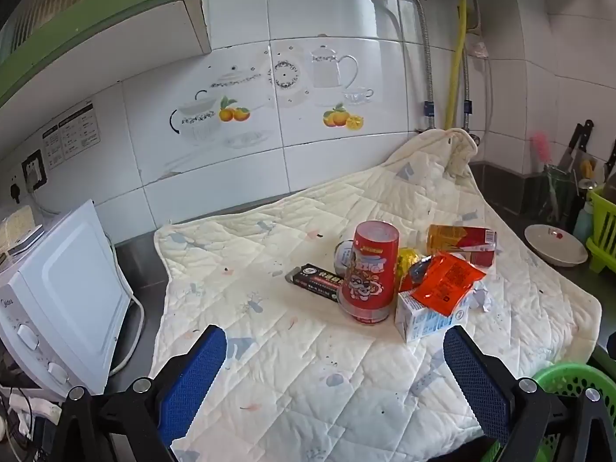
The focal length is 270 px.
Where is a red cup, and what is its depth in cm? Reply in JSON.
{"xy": [365, 296], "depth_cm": 35.7}
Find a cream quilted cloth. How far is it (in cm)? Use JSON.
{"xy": [319, 408], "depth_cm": 28.6}
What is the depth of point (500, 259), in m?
0.494
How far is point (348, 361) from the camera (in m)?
0.344
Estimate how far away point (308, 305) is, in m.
0.446
